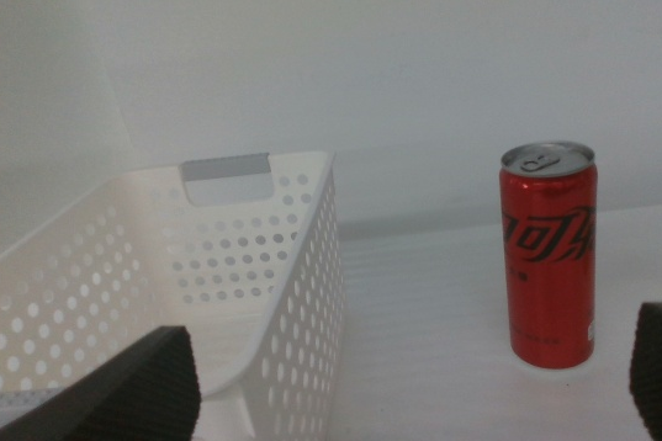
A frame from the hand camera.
width across the slim red soda can (centimeters) = 5.2
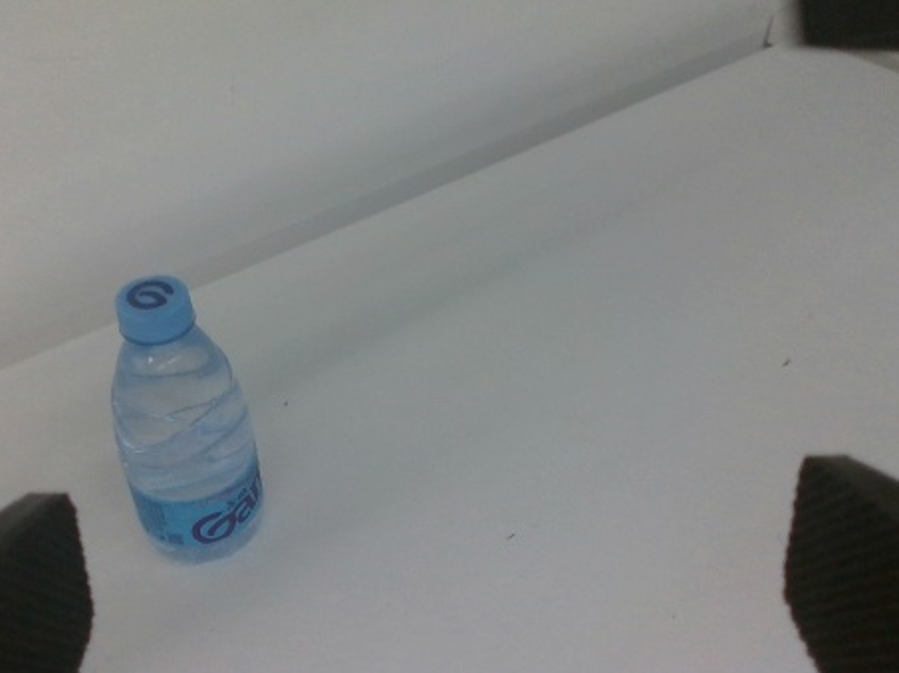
width across the bottle (centimeters) = 6.2
